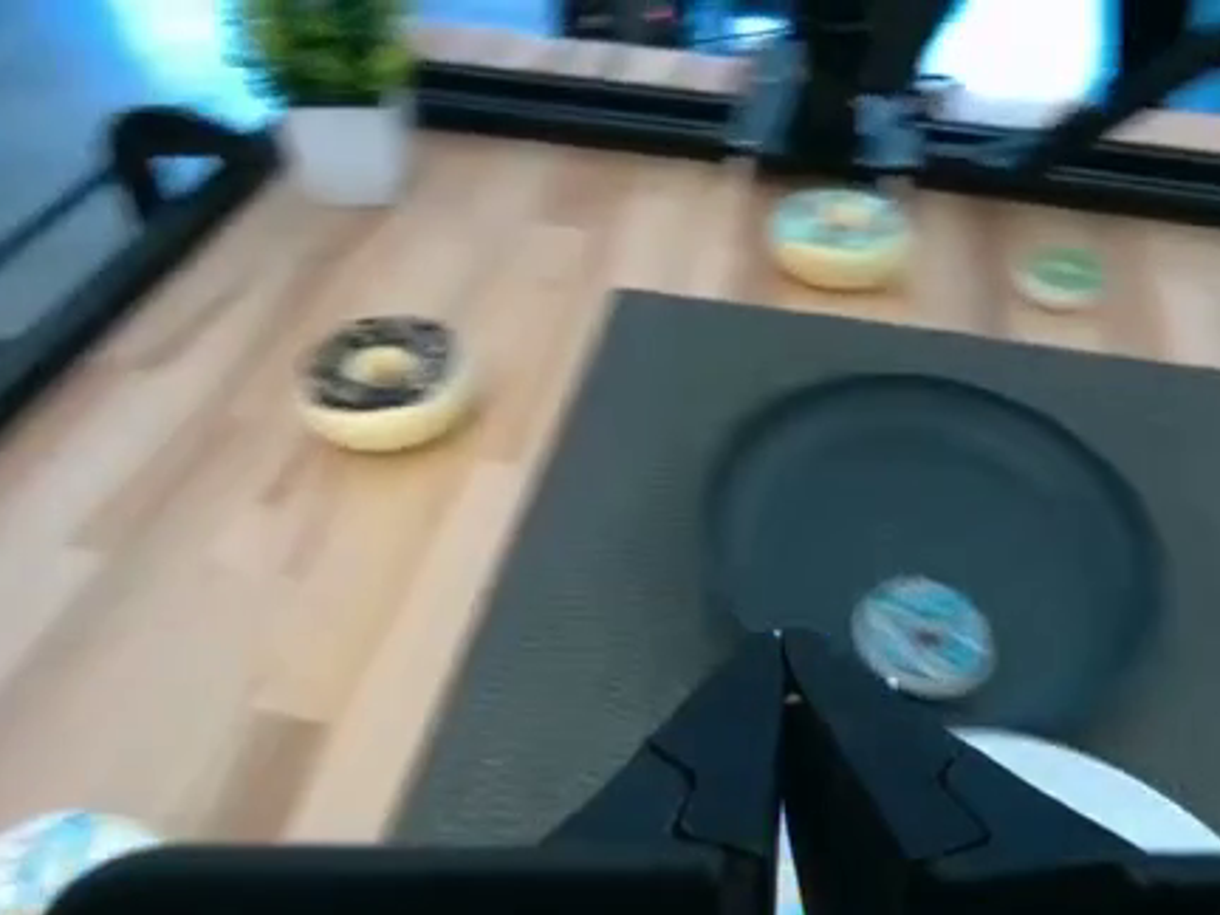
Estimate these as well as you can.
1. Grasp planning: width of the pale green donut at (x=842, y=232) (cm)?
Roughly 8 cm
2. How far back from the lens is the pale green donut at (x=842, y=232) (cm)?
Roughly 54 cm
